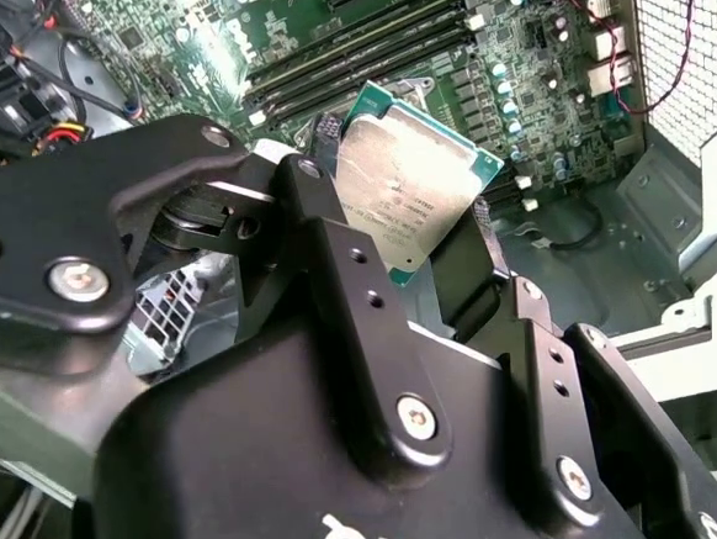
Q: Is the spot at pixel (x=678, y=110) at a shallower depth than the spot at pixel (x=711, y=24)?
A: No
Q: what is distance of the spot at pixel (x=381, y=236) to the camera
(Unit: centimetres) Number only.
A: 15.6
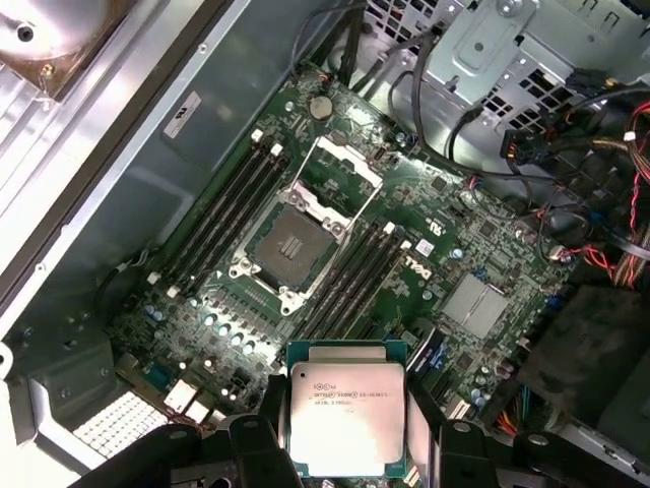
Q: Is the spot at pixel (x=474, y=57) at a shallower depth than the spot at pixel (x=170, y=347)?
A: Yes
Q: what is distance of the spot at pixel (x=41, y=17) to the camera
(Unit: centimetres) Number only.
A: 32.1
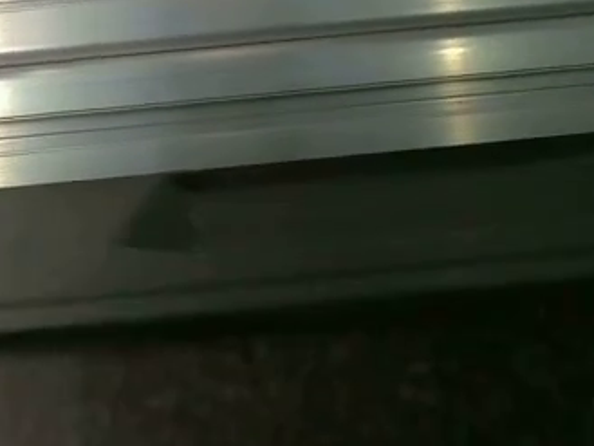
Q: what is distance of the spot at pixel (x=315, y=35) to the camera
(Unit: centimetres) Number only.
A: 21.6
